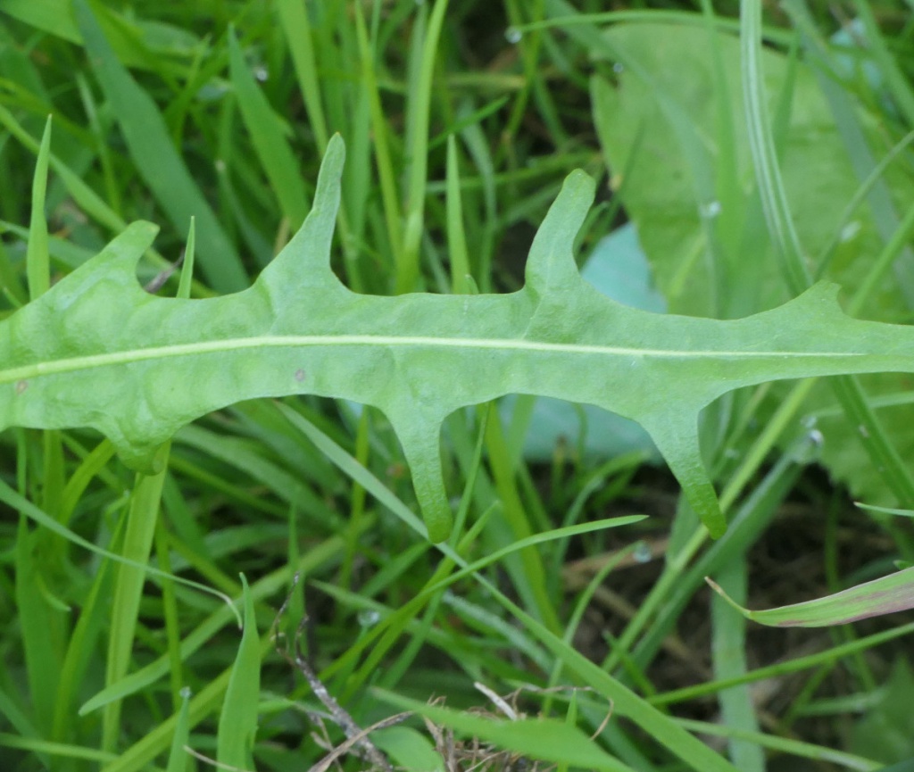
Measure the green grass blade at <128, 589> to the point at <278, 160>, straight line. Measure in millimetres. 87
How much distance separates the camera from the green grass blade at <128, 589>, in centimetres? 21.1
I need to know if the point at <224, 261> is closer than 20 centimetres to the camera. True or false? false
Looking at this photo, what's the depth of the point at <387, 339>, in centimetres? 20.0
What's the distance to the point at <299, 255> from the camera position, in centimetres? 20.3
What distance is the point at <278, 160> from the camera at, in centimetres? 24.7
